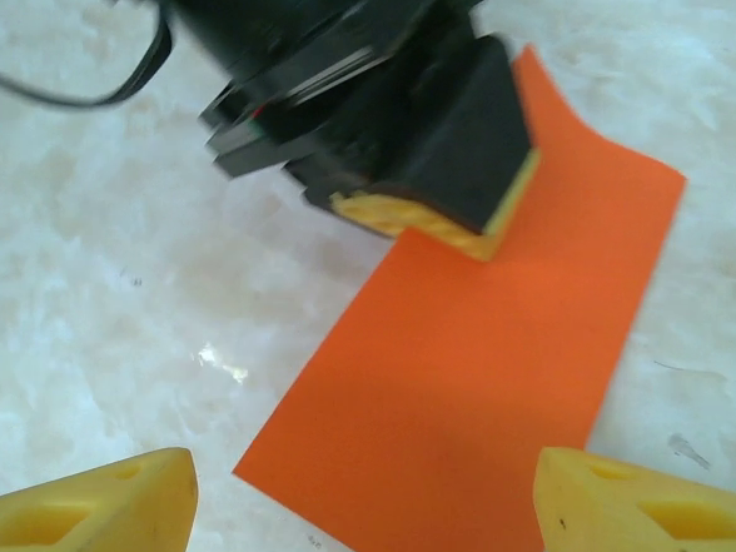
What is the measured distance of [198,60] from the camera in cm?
27.8

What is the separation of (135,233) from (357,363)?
127mm

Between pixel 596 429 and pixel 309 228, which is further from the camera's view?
pixel 309 228

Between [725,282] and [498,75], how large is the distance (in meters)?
0.137

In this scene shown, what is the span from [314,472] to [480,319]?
3.34 inches

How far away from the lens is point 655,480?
0.246 feet

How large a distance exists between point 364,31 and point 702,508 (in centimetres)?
9.7

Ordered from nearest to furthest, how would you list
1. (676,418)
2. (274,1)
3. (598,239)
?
(274,1), (676,418), (598,239)

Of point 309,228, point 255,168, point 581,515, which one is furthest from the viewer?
point 309,228

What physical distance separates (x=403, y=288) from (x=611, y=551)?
14.4cm

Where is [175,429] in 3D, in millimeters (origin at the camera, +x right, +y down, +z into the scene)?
(-76, 61, 193)

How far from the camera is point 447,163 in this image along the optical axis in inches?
4.72

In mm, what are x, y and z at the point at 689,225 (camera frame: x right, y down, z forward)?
(133, -21, 204)

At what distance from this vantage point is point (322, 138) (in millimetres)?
115

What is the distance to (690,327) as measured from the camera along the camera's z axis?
0.187 meters

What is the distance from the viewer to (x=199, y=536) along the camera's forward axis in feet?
0.574

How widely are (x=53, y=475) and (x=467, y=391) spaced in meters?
0.166

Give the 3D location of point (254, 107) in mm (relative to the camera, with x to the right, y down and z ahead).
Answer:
(-29, -44, 127)

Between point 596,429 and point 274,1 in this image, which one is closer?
point 274,1

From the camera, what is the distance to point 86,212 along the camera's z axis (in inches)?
9.57

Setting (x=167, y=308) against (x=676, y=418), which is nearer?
(x=676, y=418)

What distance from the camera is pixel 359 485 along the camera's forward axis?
0.559ft

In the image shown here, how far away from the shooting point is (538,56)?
0.249m
